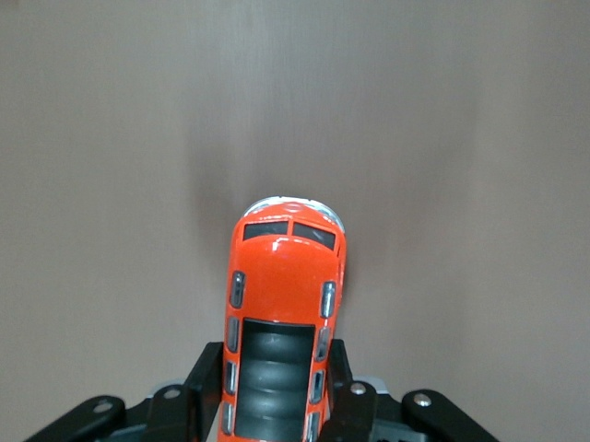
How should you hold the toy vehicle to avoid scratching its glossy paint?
Grip its sides gently, without sliding.
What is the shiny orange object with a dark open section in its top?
It is a toy vehicle that looks like a bus.
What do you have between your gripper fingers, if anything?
An orange toy bus.
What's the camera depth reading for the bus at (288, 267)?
Measured from the camera, the bus at (288, 267) is 0.131 m away.
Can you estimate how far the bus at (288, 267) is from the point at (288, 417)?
The vector from the point at (288, 417) to the bus at (288, 267) has a length of 0.058 m.
